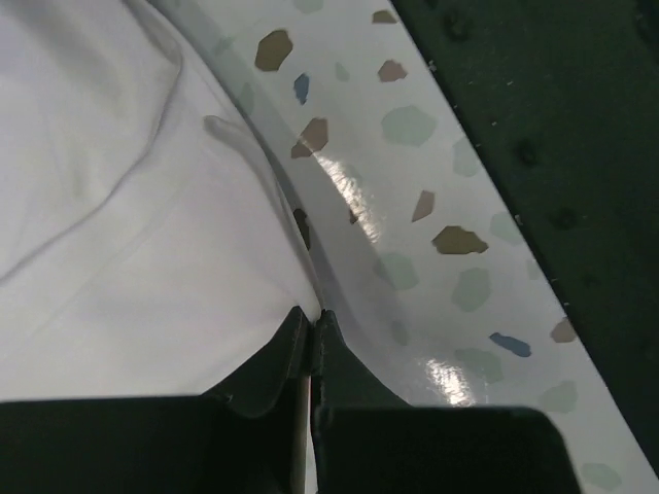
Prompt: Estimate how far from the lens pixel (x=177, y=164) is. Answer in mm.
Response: Looks like 184mm.

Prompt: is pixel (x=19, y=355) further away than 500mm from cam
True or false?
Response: False.

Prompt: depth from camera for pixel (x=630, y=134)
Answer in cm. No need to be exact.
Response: 13cm from the camera.

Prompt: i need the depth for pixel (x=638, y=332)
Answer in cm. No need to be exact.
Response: Somewhere near 14cm.

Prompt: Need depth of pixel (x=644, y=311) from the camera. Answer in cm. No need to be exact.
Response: Estimated at 14cm.

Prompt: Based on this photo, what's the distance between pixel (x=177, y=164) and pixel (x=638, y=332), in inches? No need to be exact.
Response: Close to 8in.

